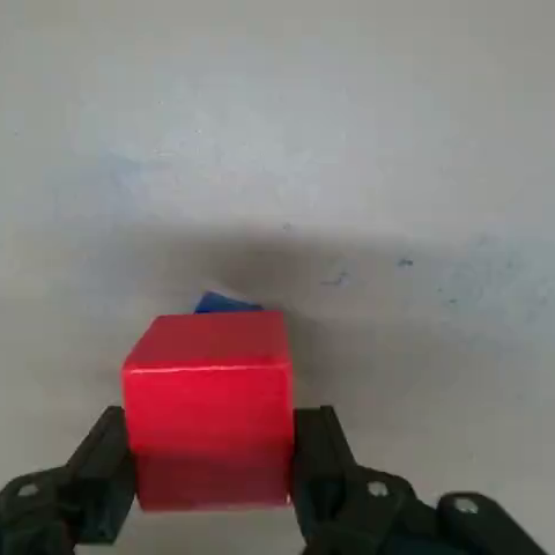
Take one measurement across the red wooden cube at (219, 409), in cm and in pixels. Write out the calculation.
Physical span ≈ 4.4 cm
Endpoints: (125, 415), (293, 405)
Span in pixels = √((293 - 125)² + (415 - 405)²) = 168 px
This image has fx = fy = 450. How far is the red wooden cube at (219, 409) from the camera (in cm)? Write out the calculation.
Depth = focal length · physical span / span in pixels = 450 · 4.4 / 168 = 11.8 cm
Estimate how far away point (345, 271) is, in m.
0.227
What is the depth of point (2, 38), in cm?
21.1
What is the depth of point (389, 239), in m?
0.224
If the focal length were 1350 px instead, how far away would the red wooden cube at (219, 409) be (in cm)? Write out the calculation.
Depth = focal length · physical span / span in pixels = 1350 · 4.4 / 168 = 35.4 cm
